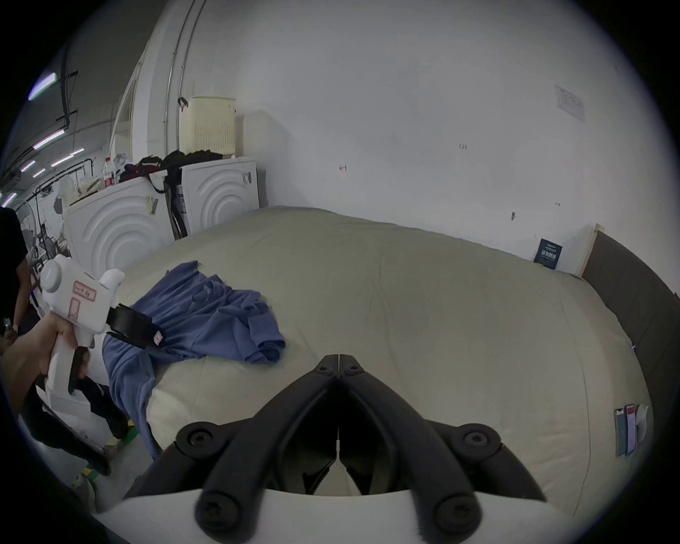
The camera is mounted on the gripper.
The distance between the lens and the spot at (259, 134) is 119 cm.
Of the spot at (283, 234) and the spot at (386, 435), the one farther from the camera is the spot at (283, 234).
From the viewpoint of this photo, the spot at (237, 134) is 126 cm away.
